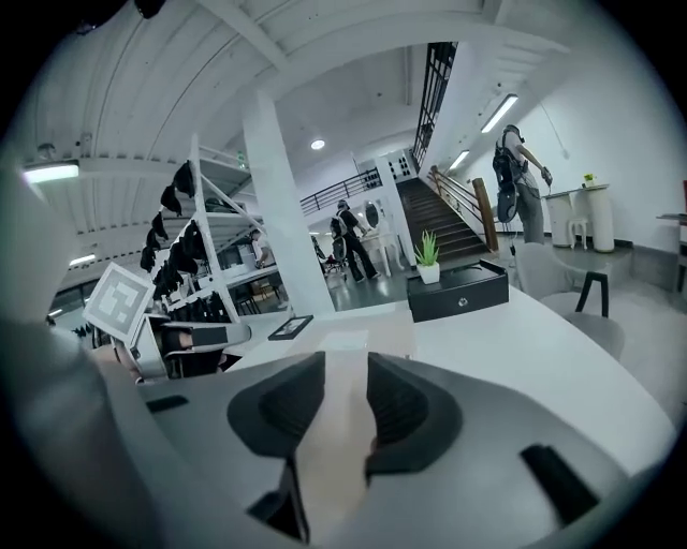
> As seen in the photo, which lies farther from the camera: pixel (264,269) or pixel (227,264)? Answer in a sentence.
The farther one is pixel (227,264).
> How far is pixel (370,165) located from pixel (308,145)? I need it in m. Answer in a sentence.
It's about 2.5m.
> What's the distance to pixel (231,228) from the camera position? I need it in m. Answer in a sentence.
It's 1.2m away.
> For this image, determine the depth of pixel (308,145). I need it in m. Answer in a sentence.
Pixel (308,145) sits about 4.9m away.
